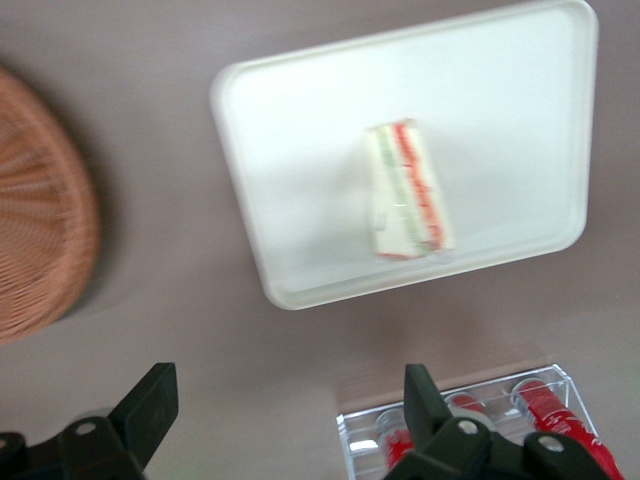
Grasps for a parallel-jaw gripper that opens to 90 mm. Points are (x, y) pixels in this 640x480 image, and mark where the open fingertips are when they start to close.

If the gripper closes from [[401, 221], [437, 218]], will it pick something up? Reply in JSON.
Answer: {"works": false, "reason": "too_narrow"}

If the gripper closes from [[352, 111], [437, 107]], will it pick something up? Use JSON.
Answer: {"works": false, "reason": "misses"}

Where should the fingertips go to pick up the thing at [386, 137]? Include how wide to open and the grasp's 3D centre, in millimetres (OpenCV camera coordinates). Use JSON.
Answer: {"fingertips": [[372, 229], [464, 218]], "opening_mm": 88, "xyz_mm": [90, -20, 361]}

